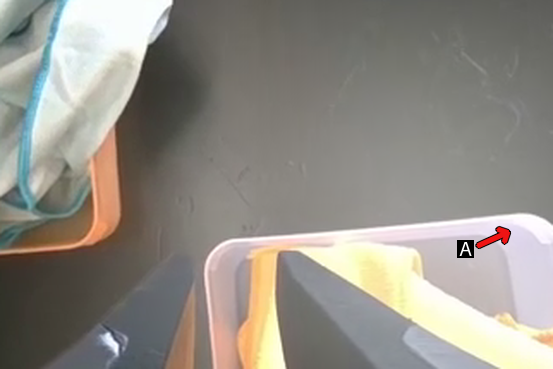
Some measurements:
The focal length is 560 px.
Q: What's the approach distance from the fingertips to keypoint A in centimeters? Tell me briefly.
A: 18.3 cm ahead.
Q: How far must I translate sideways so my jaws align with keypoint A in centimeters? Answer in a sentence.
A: My estimate is 16.1 cm to the right.
